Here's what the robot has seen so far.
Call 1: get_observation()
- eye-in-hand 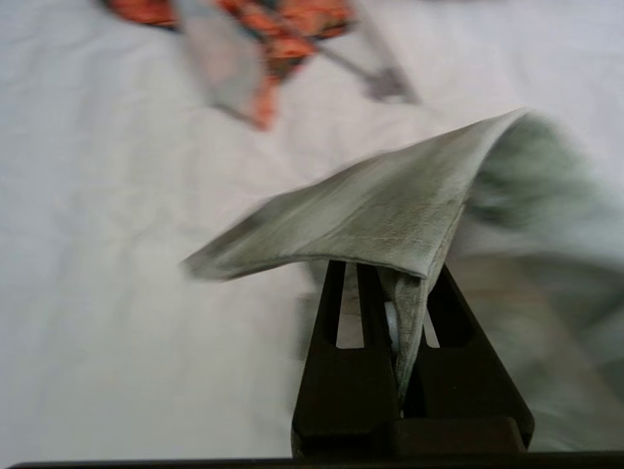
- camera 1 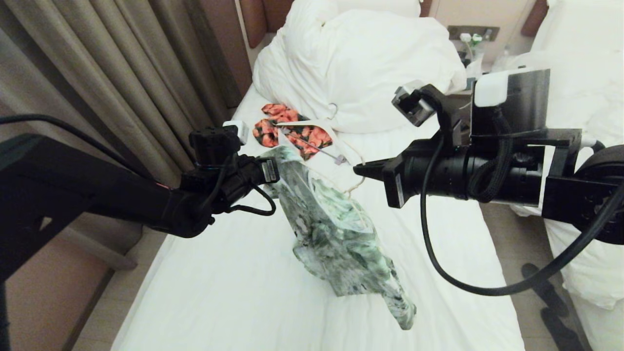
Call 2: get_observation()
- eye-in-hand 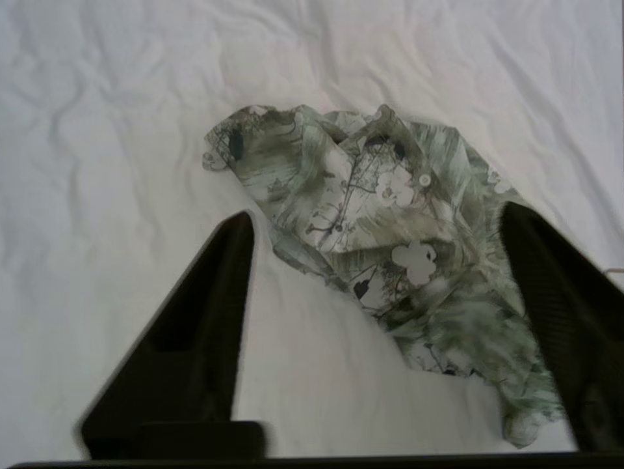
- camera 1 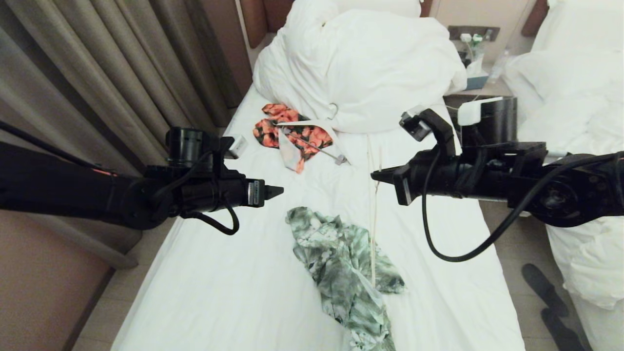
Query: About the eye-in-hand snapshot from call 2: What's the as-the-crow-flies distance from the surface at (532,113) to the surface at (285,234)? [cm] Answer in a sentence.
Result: That's roughly 37.2 centimetres.
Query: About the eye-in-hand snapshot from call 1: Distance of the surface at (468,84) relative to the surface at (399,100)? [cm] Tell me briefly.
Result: Somewhere around 12.2 centimetres.
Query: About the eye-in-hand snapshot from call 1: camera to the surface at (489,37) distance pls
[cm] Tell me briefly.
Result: Close to 68.4 centimetres.
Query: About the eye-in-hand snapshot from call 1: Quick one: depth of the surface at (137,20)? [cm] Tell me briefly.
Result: Looks like 59.4 centimetres.
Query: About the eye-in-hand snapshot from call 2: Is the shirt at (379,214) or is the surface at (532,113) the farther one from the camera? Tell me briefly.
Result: Farther: the surface at (532,113)
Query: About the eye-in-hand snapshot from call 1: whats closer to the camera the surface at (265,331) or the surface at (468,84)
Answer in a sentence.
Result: The surface at (265,331) is the nearer one.
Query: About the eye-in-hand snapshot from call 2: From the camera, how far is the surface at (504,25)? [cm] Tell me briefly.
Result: Approximately 55.0 centimetres.
